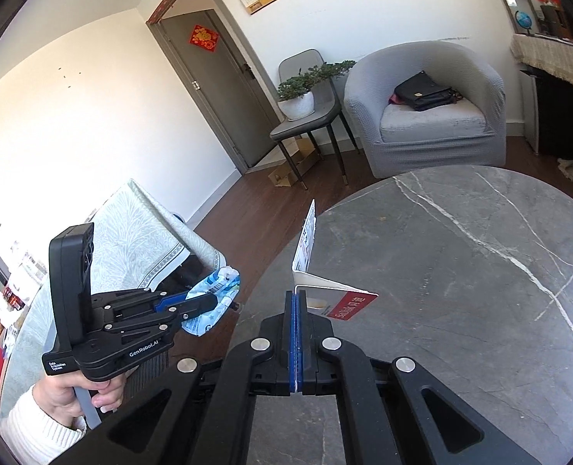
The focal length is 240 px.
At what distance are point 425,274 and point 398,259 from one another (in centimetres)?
3.7

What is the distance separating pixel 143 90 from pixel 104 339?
7.385 feet

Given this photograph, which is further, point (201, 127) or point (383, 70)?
point (201, 127)

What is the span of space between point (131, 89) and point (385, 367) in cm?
234.1

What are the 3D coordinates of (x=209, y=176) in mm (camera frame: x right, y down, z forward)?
(-748, -543, 2176)

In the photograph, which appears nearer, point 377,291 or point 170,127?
point 377,291

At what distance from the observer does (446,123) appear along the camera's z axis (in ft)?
2.317

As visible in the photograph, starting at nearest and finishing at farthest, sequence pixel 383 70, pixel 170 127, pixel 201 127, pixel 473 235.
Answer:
1. pixel 473 235
2. pixel 383 70
3. pixel 170 127
4. pixel 201 127

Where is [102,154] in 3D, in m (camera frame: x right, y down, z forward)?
(-1.459, -0.612, 1.375)

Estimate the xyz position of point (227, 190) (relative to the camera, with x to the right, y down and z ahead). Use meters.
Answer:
(-0.599, -0.422, 2.327)

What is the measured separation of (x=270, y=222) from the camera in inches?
57.59

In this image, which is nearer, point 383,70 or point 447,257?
point 447,257

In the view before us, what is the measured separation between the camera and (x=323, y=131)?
1.658 meters

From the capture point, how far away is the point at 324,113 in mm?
1174

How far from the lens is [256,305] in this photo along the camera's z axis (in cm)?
27.7

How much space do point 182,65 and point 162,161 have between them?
102.5cm

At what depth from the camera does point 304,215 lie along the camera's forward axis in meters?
1.340

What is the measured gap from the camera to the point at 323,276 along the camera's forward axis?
0.263 m

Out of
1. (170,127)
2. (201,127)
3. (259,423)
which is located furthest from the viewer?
(201,127)

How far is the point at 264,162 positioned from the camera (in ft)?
7.940

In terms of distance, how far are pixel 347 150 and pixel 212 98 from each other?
1.469 m

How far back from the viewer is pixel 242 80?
227.2cm

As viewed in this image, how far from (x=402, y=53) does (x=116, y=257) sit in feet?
5.176
